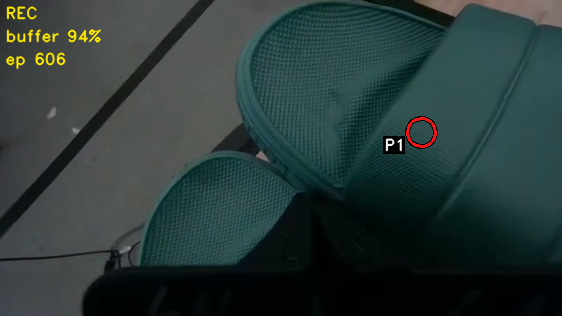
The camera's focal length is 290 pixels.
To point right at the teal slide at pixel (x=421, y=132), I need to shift 3.8 centimetres to the right and 3.1 centimetres up.
